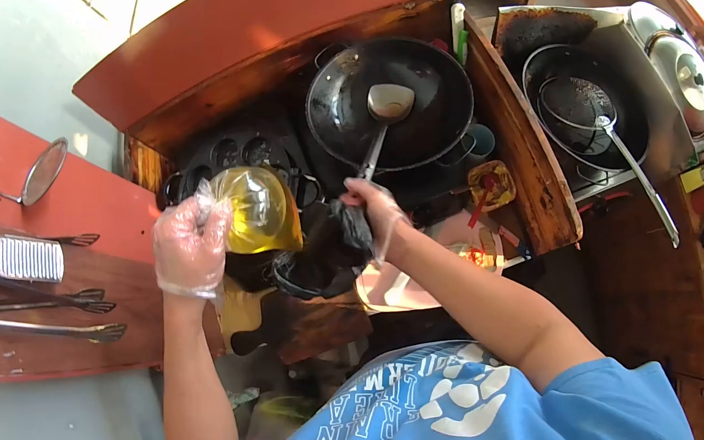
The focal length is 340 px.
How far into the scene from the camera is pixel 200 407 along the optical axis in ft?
1.05

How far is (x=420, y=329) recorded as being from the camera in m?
0.62

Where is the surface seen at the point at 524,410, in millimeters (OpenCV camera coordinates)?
(141, 150, 214)

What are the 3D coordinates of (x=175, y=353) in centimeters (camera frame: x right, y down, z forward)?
(-19.2, 14.2, 31.0)

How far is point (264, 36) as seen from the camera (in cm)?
61.7

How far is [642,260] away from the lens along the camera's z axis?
1.07 metres

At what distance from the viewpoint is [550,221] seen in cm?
54.9

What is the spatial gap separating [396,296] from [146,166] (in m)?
0.69

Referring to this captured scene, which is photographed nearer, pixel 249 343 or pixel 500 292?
pixel 500 292

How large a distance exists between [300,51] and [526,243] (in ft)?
2.14

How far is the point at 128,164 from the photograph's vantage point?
2.145ft

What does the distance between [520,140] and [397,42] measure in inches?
12.83

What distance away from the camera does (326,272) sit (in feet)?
1.61

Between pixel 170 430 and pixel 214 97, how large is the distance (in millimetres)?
663

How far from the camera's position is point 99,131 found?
2.133 ft

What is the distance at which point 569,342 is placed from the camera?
292mm

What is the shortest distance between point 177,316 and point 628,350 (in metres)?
2.00

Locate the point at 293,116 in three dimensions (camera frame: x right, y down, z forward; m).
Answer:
(-0.130, -0.234, 0.728)

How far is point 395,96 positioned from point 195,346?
59.7 cm
